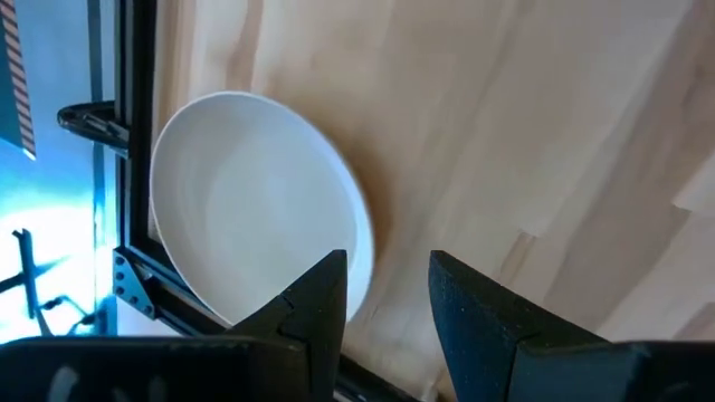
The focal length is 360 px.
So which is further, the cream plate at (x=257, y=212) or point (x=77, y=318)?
The more distant is point (x=77, y=318).

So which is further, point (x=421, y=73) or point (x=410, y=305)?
The more distant is point (x=410, y=305).

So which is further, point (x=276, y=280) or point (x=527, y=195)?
The more distant is point (x=276, y=280).

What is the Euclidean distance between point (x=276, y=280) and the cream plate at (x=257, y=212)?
About 2.3 inches apart.

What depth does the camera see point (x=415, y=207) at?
Depth: 9.6 inches.

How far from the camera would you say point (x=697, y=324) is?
Maybe 7.8 inches.

